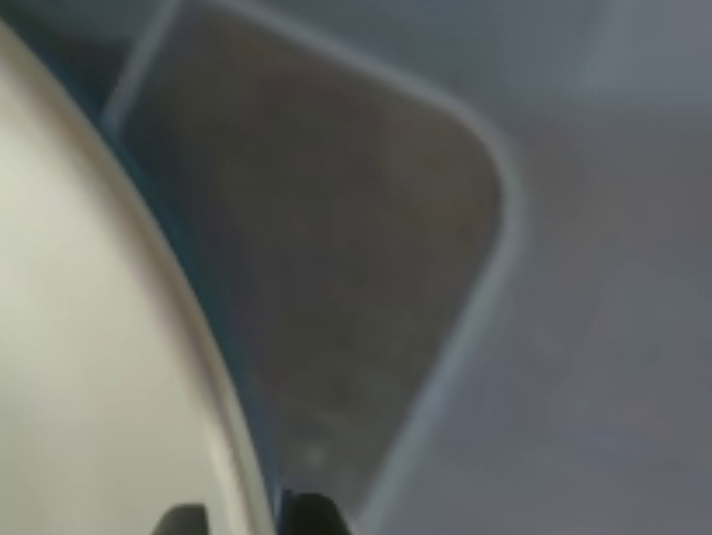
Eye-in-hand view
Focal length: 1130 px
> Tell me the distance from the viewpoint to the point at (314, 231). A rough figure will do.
8 inches
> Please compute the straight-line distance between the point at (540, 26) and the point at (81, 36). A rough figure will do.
3 inches
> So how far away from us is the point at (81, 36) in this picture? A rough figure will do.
7 inches
